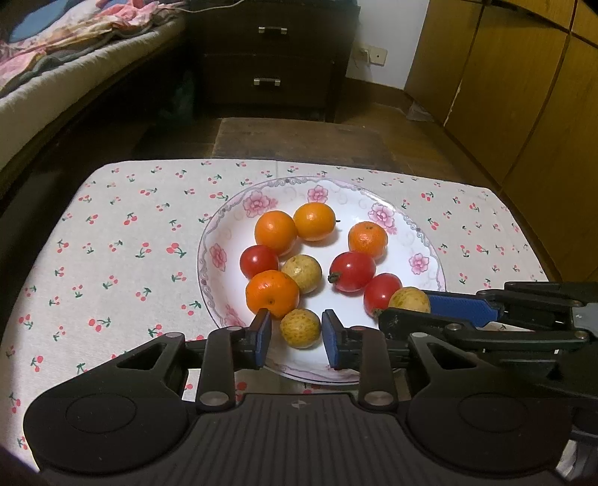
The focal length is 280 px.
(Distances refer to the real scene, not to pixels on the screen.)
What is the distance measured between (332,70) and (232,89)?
358mm

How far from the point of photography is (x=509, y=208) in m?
0.681

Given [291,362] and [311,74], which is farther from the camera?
[311,74]

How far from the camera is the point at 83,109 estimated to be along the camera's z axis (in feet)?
0.889

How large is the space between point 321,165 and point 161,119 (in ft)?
1.847

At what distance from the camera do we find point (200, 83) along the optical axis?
31.70 inches

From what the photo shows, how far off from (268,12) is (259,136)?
642 millimetres

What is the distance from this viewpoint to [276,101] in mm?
907

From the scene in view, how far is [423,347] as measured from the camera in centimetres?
8.4

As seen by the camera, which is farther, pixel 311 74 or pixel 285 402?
pixel 311 74

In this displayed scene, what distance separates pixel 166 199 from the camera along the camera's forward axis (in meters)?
0.258

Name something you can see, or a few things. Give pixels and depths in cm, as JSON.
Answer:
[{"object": "flowered white plate", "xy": [232, 239], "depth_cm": 21.2}, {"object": "wooden bench", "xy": [299, 137], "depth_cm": 39.8}, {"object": "dark nightstand", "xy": [269, 55], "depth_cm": 76.7}, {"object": "tablecloth", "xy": [123, 253], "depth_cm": 20.7}]

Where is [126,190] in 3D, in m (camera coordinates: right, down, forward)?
(-0.188, -0.066, 0.258)

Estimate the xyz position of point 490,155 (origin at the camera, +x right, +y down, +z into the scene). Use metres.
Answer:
(0.644, -0.320, 0.733)

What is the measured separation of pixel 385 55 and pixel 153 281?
4.740 feet

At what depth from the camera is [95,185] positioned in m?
0.256

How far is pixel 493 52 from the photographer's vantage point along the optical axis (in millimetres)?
586

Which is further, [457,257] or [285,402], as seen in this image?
[457,257]
